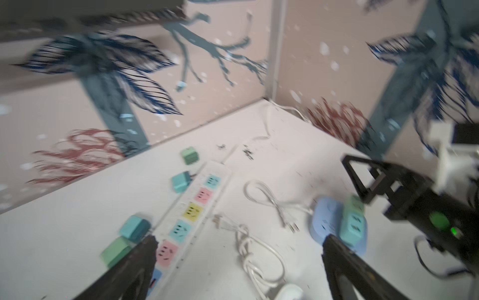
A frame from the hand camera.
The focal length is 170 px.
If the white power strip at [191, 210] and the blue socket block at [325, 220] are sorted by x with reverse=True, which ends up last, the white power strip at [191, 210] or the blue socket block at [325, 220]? The white power strip
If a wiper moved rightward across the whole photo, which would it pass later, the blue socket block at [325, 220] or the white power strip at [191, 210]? The blue socket block
